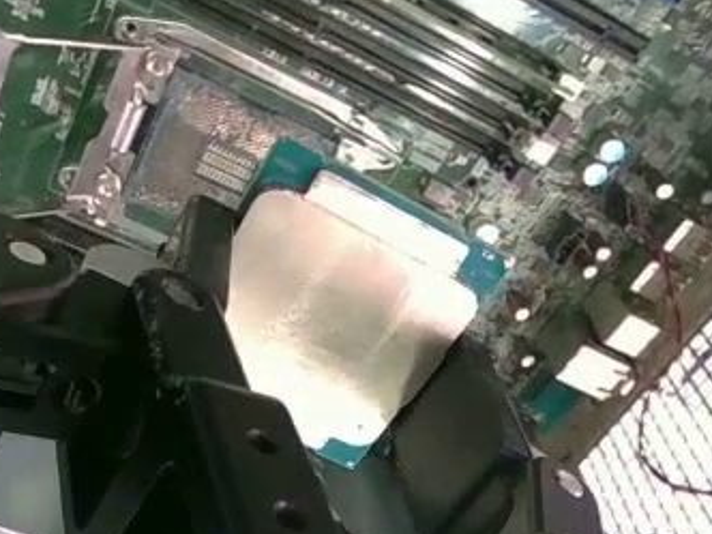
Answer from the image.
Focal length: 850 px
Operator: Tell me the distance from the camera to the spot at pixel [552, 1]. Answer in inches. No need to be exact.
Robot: 11 in
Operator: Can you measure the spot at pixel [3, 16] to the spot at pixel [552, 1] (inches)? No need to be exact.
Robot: 7 in
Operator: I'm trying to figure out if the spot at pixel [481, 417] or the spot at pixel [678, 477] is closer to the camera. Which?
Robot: the spot at pixel [481, 417]
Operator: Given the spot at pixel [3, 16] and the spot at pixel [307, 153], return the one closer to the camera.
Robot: the spot at pixel [307, 153]
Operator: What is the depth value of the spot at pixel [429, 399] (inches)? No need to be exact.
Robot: 6 in
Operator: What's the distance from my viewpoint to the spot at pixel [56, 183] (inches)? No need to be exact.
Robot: 12 in
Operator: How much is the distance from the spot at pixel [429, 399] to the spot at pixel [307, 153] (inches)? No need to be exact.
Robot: 2 in
